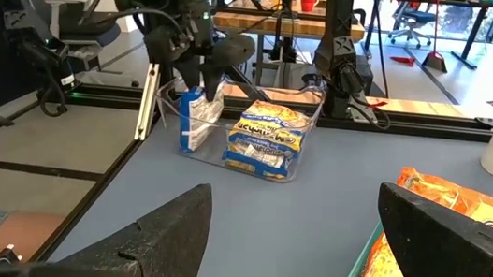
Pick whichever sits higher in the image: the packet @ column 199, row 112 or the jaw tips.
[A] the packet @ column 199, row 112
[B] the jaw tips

A

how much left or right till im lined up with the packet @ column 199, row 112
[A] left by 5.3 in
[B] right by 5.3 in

A

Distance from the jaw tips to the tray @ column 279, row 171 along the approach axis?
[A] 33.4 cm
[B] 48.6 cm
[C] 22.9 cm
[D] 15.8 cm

A

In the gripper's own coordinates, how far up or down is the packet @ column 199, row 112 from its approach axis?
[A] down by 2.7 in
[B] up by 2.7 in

A

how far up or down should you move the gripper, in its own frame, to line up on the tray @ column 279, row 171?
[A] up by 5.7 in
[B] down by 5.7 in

B

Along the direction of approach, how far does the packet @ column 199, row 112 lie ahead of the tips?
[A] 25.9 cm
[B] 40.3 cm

B

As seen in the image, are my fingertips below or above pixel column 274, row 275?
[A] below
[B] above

B

